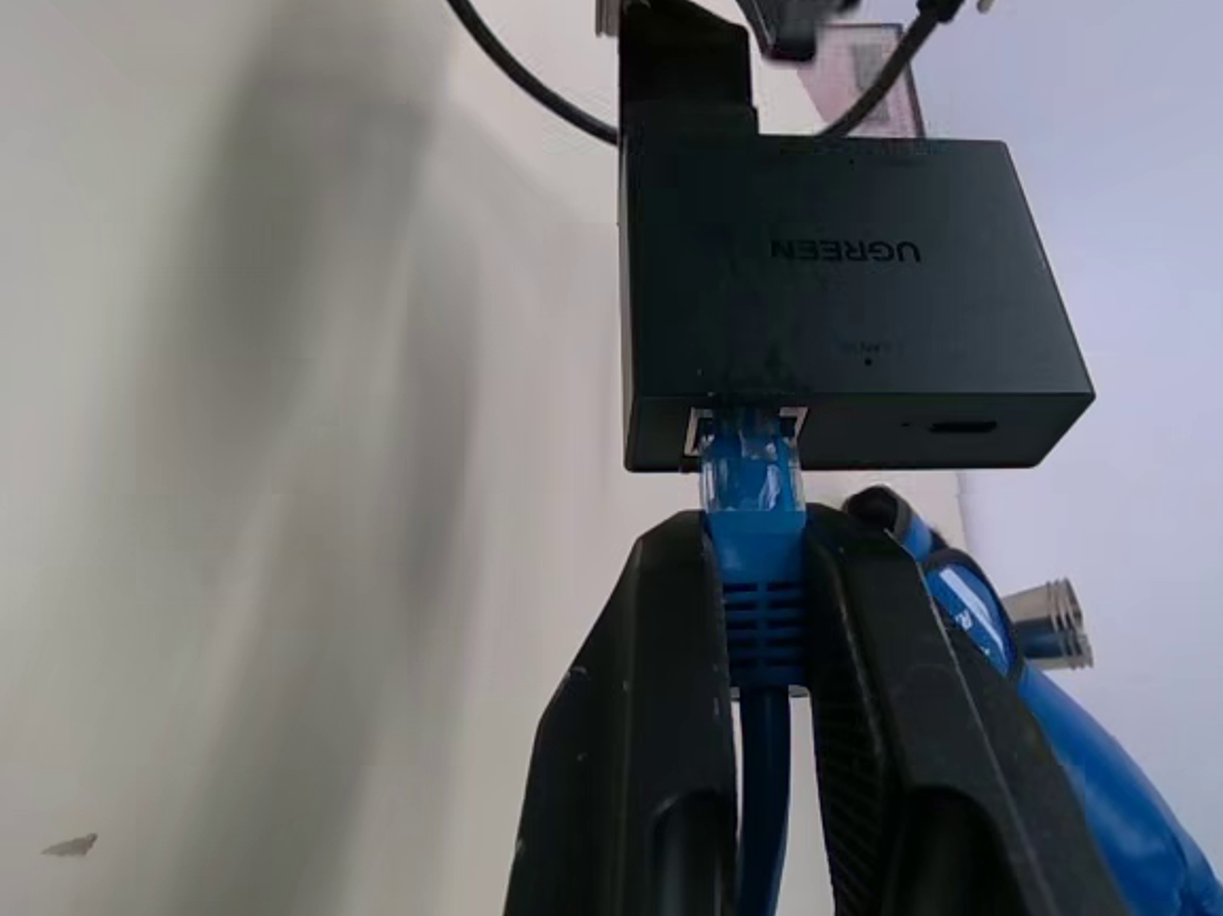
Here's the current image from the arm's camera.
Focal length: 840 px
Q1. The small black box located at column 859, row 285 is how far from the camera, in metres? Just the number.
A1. 0.114

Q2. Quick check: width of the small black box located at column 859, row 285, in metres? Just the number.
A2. 0.061

